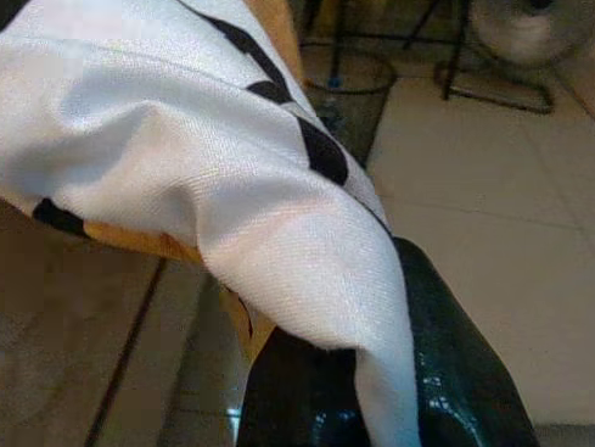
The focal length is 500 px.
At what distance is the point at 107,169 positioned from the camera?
7.3 cm

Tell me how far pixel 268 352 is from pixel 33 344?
0.600 feet

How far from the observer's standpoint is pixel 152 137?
0.227 feet

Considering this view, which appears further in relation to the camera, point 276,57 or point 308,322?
point 276,57

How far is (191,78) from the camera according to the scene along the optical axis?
0.229ft

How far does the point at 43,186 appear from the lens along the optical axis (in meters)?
0.077

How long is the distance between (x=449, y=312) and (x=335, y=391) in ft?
0.063

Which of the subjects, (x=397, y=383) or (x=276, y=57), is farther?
(x=276, y=57)

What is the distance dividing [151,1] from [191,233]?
0.151 ft

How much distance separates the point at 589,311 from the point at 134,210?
0.985m

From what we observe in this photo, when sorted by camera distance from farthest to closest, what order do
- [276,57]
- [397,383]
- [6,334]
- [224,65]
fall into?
[6,334] → [276,57] → [224,65] → [397,383]

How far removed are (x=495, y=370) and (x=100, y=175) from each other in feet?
0.199

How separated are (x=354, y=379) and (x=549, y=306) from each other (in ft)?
3.042

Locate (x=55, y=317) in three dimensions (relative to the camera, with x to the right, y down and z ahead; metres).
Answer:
(-0.108, 0.042, 0.227)

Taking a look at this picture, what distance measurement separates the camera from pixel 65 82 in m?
0.070

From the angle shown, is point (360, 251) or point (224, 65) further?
point (224, 65)

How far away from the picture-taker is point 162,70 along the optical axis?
0.230 ft

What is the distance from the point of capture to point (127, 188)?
70 mm

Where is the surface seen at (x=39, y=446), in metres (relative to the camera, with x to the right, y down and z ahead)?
(-0.128, 0.111, 0.254)

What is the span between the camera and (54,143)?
0.235ft

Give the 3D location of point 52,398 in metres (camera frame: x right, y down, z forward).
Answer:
(-0.120, 0.086, 0.250)

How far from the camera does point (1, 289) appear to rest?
18.7cm

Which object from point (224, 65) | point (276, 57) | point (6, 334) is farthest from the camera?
point (6, 334)
